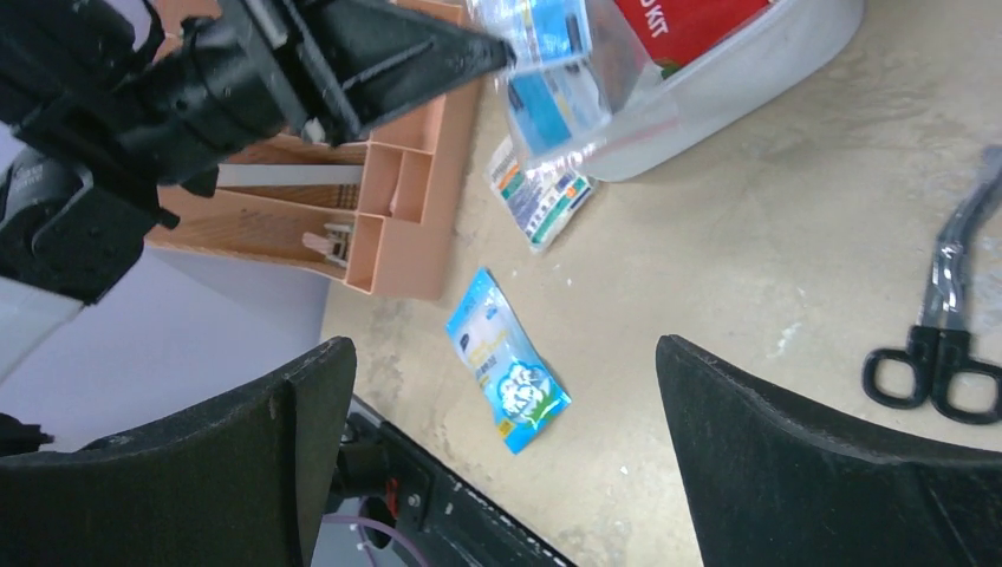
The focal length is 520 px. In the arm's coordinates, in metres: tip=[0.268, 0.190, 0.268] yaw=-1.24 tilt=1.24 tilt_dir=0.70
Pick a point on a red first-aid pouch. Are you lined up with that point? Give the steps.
Red first-aid pouch: pixel (680, 26)
Where the gripper would land if lowered vertically: (804, 366)
Offset right in the picture ≈ -0.047 m
Offset up in the picture ≈ 0.250 m
Picture right, in the arm's axes = (cos(yaw), sin(yaw)) = (cos(-1.24), sin(-1.24)) = (0.325, -0.946)
Picture up, in the arm's axes = (-sin(yaw), cos(yaw)) = (0.946, 0.325)
Move = offset right · picture right + offset up · picture up = -0.047 · (0.325, -0.946) + 0.250 · (0.946, 0.325) = (0.221, 0.126) m
New position = tip + move = (0.268, 0.190) + (0.221, 0.126) = (0.489, 0.316) m
Length of the move = √(0.221² + 0.126²) = 0.254 m
Lined up (within 0.02 m)? 0.254 ≥ 0.02, so no
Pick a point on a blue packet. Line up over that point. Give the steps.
Blue packet: pixel (524, 392)
Where the gripper would land if lowered vertically: (804, 366)
Offset right in the picture ≈ -0.233 m
Offset up in the picture ≈ -0.016 m
Picture right, in the arm's axes = (cos(yaw), sin(yaw)) = (cos(-1.24), sin(-1.24)) = (0.325, -0.946)
Picture up, in the arm's axes = (-sin(yaw), cos(yaw)) = (0.946, 0.325)
Move = offset right · picture right + offset up · picture up = -0.233 · (0.325, -0.946) + (-0.016) · (0.946, 0.325) = (-0.091, 0.215) m
New position = tip + move = (0.268, 0.190) + (-0.091, 0.215) = (0.177, 0.405) m
Length of the move = √((-0.091)² + 0.215²) = 0.233 m
Lined up before the move (within 0.02 m)? 0.233 ≥ 0.02, so no
